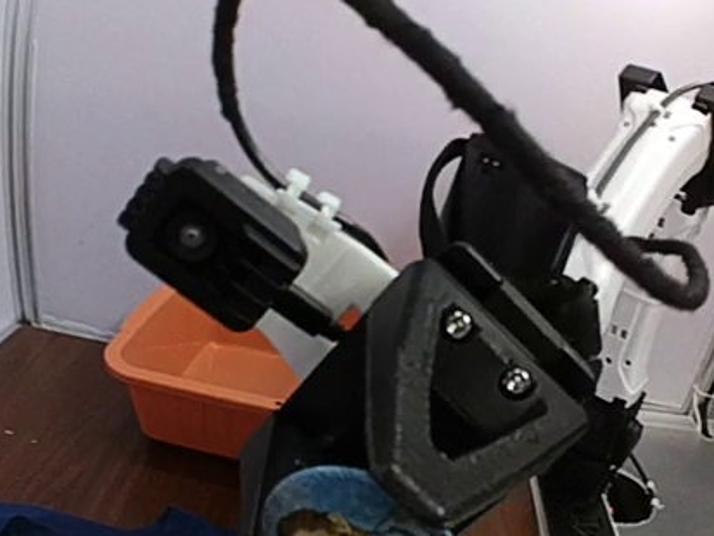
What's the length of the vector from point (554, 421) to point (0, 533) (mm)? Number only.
448

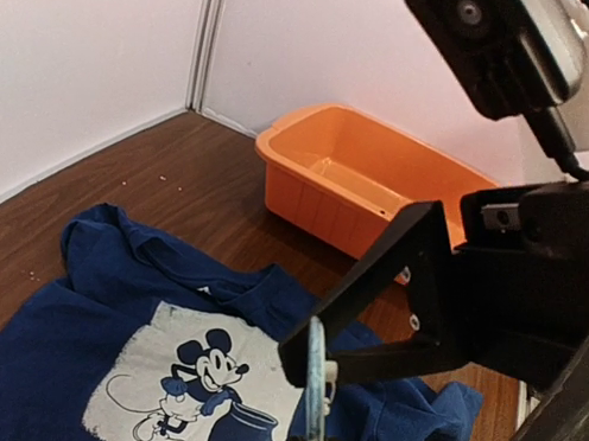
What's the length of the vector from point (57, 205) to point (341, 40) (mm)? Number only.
519

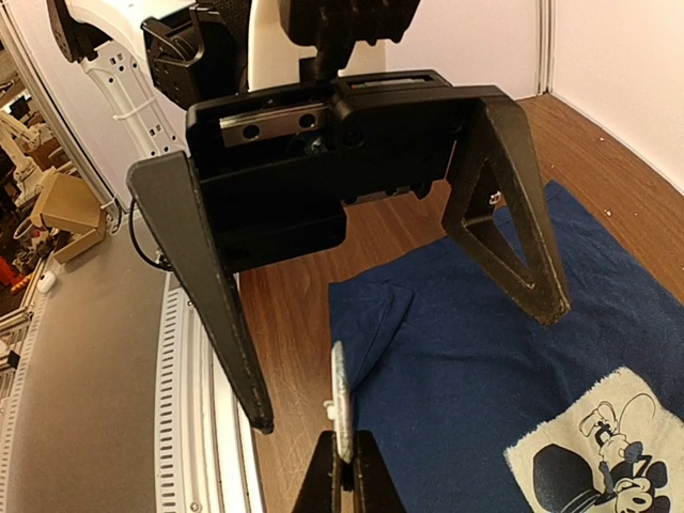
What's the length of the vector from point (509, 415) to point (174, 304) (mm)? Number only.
449

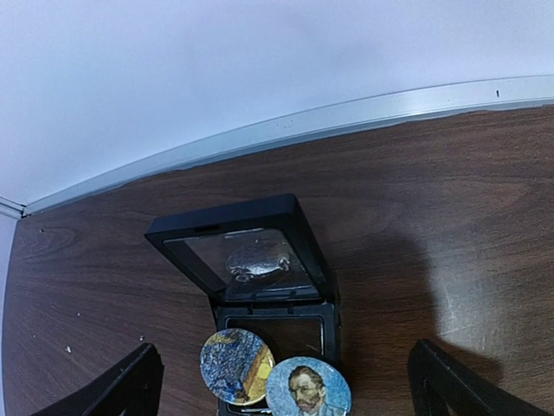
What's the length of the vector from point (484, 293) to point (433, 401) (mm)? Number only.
65

